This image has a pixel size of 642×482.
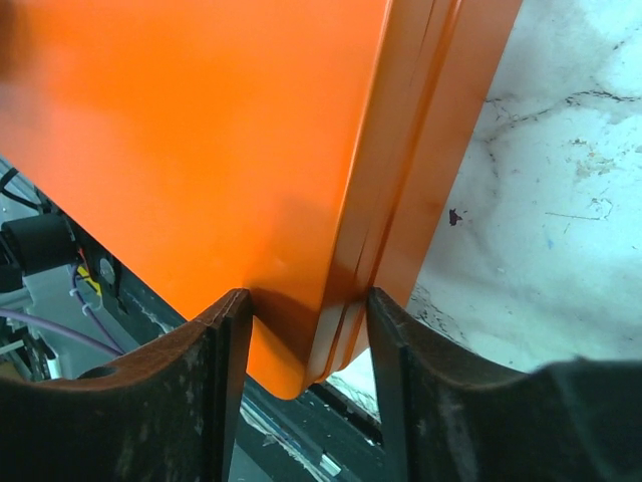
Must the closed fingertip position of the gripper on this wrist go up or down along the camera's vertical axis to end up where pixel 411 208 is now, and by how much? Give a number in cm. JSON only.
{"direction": "up", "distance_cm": 3.2}

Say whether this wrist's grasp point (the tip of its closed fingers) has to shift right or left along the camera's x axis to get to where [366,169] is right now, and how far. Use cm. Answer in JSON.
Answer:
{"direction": "right", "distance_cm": 1.8}

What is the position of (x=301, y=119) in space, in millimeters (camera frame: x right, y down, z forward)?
(-6, -35, 111)

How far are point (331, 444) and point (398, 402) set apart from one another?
20.7 centimetres

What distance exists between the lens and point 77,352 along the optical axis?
590mm

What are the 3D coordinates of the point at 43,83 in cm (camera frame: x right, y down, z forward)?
(-15.8, -9.0, 21.9)

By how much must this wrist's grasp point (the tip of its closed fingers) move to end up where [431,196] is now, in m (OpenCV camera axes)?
(0.047, -0.038, 0.002)

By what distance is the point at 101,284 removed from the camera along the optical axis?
45.8cm

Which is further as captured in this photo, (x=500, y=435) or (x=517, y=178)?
(x=517, y=178)

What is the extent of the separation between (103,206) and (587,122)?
0.216 m

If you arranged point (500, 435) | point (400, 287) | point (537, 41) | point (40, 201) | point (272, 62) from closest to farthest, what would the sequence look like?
point (500, 435) → point (272, 62) → point (537, 41) → point (400, 287) → point (40, 201)

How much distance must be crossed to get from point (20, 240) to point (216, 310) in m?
0.407

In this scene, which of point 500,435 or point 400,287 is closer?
point 500,435

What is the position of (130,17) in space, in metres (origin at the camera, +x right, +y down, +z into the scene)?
(-0.075, -0.088, 0.151)

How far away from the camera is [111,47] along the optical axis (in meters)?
0.164

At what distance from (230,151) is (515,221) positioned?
0.368ft

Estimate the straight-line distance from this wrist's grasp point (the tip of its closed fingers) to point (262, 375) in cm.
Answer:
3.6

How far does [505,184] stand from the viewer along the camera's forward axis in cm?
15.3

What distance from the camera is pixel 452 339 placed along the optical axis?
0.189 metres

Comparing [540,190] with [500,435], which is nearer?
[500,435]

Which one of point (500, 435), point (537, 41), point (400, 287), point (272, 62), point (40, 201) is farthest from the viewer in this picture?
point (40, 201)

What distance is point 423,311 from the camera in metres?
0.194

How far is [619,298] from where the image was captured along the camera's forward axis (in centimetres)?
14.0

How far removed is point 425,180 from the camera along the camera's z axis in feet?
0.456

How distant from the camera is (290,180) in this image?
0.118 m

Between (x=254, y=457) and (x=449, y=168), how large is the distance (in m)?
0.313
